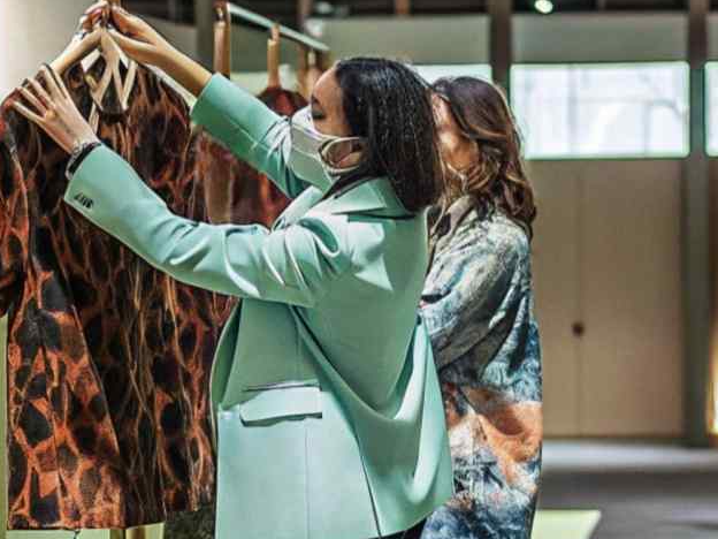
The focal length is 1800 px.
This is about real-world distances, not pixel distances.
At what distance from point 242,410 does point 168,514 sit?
424 mm

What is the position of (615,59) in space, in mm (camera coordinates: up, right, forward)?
(1180, 1435, 10018)

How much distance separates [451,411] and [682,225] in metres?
6.85

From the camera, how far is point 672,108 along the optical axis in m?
10.1

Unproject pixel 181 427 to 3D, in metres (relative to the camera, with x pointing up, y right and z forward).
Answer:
(-0.25, -0.28, 2.86)

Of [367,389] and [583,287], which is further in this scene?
[583,287]

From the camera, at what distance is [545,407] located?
1051 cm

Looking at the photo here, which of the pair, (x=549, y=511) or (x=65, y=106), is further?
(x=549, y=511)

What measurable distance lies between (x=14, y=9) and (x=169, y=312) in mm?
1823

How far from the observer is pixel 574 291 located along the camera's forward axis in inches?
412

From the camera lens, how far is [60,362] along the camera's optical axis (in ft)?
8.45

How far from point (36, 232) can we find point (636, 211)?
799 cm

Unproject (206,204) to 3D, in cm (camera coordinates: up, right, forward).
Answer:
(11, -27, 322)

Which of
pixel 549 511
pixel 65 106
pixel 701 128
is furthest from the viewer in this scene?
pixel 701 128

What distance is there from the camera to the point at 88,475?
8.60 feet

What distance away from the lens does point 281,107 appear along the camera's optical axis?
14.3 feet

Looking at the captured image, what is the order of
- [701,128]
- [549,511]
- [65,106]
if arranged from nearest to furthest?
[65,106] → [549,511] → [701,128]

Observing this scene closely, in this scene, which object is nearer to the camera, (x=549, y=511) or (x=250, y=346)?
(x=250, y=346)

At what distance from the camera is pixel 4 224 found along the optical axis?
8.28ft

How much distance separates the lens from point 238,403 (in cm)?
250

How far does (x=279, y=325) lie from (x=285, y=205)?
4.01 feet

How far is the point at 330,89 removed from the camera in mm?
2593

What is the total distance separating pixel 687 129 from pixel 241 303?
7.81 meters
